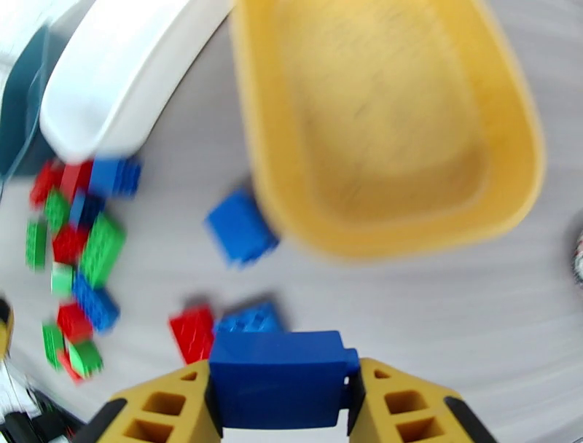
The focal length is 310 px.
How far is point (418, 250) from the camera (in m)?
0.135
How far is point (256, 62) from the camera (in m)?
0.165
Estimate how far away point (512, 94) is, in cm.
13.0
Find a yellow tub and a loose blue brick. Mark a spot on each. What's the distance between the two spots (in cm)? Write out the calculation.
Yellow tub: at (509, 109), depth ≈ 14.0 cm
Loose blue brick: at (240, 226), depth ≈ 19.4 cm
Difference in the image plane ≈ 18.2 cm
Depth difference = 19.4 - 14.0 = 5.4 cm
Straight-line distance = √(difference in the image plane² + depth difference²) = √(18.2² + 5.4²) = 19.0 cm
